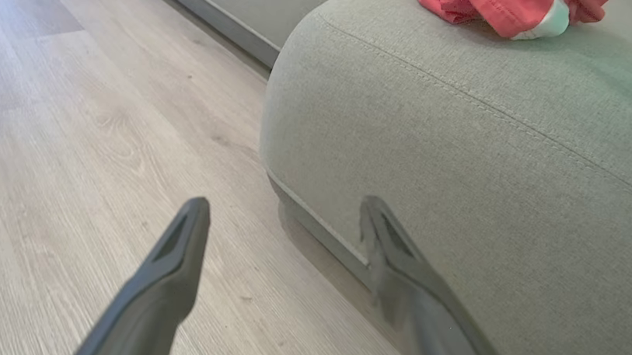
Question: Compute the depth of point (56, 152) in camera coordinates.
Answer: Looks like 64.1 cm.

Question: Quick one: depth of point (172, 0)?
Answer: I'd estimate 121.3 cm.

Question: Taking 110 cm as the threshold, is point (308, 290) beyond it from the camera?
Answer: no

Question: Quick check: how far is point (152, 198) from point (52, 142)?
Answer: 23.6 cm

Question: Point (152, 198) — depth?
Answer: That's 61.2 cm.

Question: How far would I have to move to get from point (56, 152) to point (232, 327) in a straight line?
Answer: Looks like 45.1 cm.

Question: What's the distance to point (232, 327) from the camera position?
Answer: That's 48.9 cm.

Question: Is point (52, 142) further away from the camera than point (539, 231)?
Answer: yes

